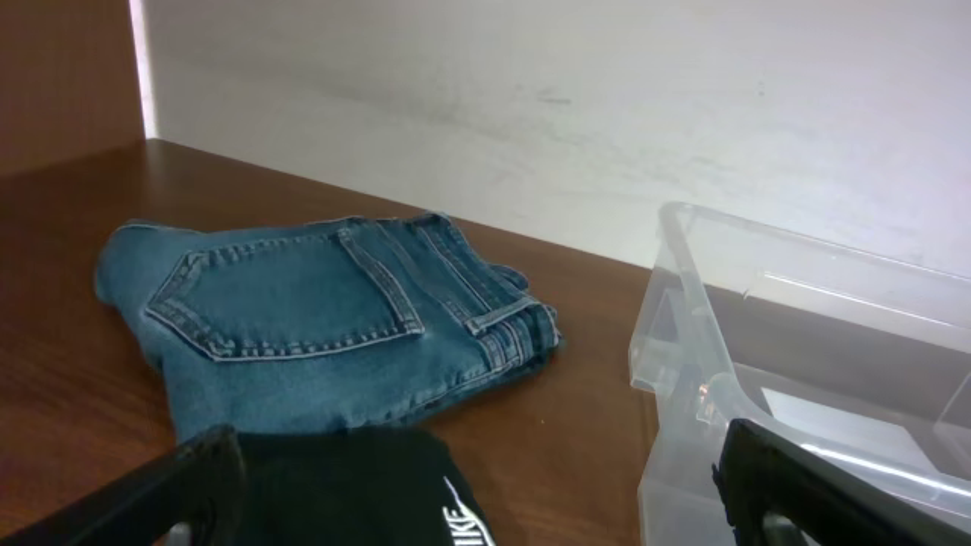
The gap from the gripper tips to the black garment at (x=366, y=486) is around 17.7 centimeters.
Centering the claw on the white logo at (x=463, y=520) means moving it 1.1 centimeters left and 14.1 centimeters down.
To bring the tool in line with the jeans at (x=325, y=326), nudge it left.
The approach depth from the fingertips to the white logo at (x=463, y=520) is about 9.1 centimeters.
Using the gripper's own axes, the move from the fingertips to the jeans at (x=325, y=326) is 10.2 centimeters left, 9.5 centimeters down and 19.4 centimeters forward.
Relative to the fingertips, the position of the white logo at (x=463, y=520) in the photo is lower.
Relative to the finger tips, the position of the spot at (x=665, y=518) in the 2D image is lower.
